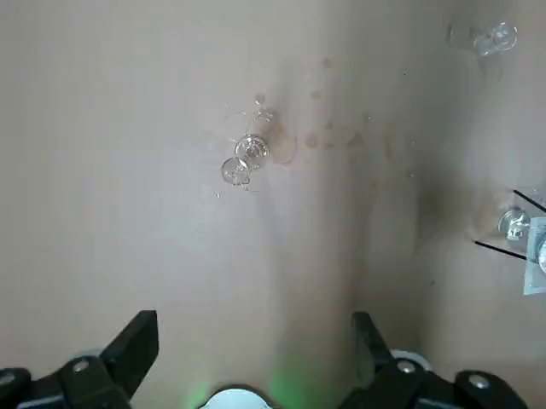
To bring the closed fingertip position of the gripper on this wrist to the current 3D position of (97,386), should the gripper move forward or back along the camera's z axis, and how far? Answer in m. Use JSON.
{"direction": "back", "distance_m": 0.070}

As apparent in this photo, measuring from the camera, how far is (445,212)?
2.008ft

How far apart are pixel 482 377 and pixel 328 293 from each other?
22.87 inches

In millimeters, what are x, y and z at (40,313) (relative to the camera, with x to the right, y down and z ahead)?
(-478, 214, 670)

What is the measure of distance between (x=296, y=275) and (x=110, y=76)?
1.592ft

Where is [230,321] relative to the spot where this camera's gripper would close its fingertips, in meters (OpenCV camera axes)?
(-0.081, 0.179, 0.516)

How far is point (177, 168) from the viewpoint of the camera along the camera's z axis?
0.59 m

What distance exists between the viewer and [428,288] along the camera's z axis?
65.1 cm

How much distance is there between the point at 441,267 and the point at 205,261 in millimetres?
458

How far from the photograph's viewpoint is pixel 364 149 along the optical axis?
1.912 ft

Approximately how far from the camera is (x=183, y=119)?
57.1 centimetres

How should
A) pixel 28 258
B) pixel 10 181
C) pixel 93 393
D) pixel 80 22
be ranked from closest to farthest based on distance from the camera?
pixel 93 393
pixel 80 22
pixel 10 181
pixel 28 258

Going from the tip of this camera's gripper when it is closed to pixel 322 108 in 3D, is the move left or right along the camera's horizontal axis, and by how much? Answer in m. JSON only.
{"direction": "right", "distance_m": 0.091}

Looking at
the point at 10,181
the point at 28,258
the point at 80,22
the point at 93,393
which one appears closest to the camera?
the point at 93,393

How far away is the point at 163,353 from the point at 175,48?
0.59 metres

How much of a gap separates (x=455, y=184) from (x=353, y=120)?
22.2 centimetres

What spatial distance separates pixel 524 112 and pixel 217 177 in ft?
1.79

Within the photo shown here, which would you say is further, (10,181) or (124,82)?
(10,181)

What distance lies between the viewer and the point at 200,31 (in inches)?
21.06

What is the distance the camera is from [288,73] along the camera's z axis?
55.1cm

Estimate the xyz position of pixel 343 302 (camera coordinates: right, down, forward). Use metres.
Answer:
(0.138, 0.188, 0.660)

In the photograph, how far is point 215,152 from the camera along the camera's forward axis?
1.922 feet

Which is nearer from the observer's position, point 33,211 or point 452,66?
point 452,66

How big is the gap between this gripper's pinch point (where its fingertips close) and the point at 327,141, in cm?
46.7

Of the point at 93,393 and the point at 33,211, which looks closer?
the point at 93,393

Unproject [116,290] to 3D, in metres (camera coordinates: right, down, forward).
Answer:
(-0.315, 0.163, 0.656)

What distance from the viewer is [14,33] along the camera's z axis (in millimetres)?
536
